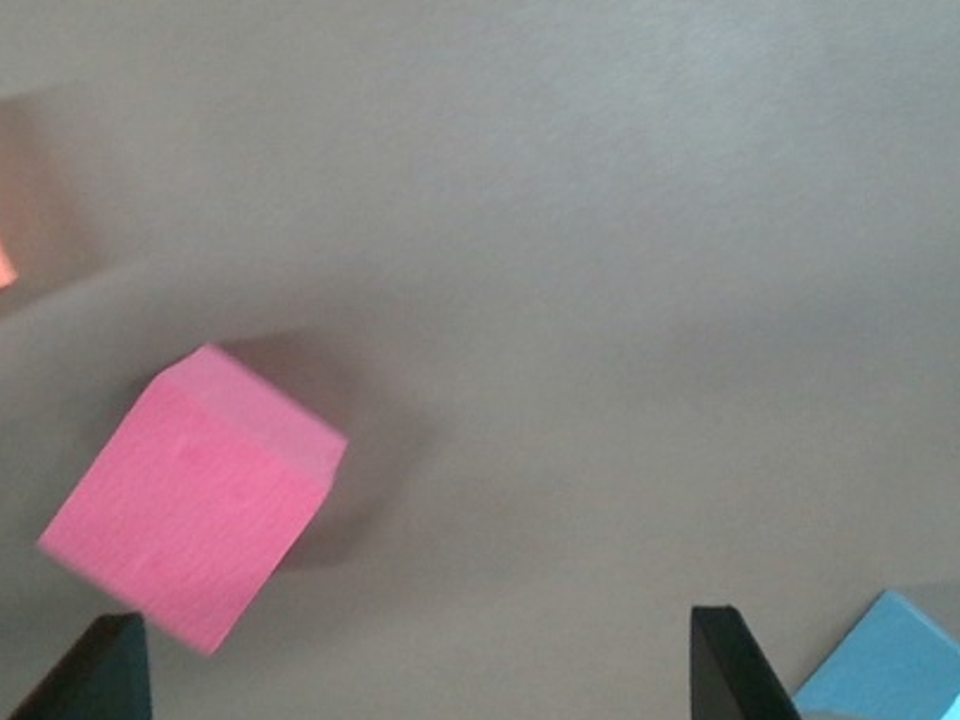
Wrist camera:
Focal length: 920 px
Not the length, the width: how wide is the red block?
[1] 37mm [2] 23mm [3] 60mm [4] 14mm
[3]
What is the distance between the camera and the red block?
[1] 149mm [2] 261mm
[2]
